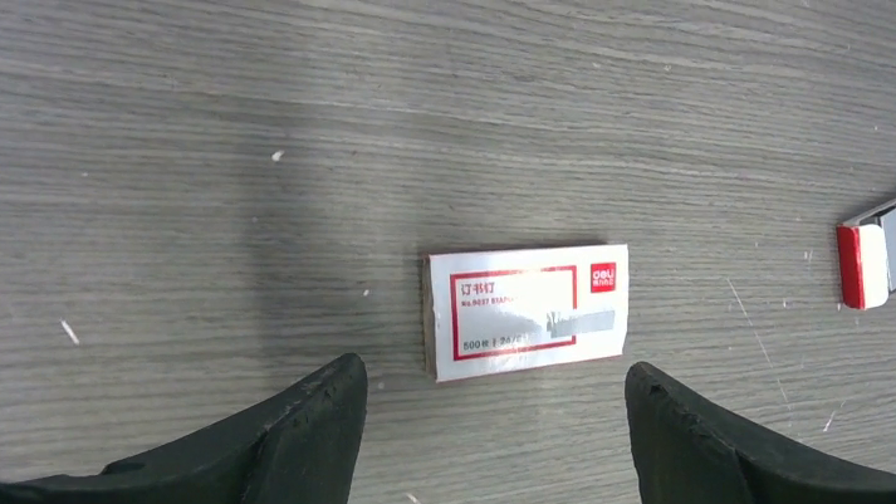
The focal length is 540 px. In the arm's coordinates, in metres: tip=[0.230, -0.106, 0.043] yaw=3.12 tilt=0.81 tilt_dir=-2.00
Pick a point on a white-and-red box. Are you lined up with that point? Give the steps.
White-and-red box: at (525, 307)
Spot straight below the gripper: (468, 354)
Error right in the picture ≈ 0.020 m
Error up in the picture ≈ 0.013 m
Picture right, in the arm's axes = (cos(yaw), sin(yaw)) = (cos(3.12), sin(3.12)) = (-1.000, 0.022)
Picture up, in the arm's axes = (-sin(yaw), cos(yaw)) = (-0.022, -1.000)
Move = error right · picture right + error up · picture up = 0.020 · (-1.000, 0.022) + 0.013 · (-0.022, -1.000) = (-0.020, -0.013) m
New position = tip + move = (0.230, -0.106) + (-0.020, -0.013) = (0.210, -0.119) m
Length of the move = √((-0.020)² + (-0.013)²) = 0.024 m
Lined up (within 0.02 m)? 0.024 ≥ 0.02, so no
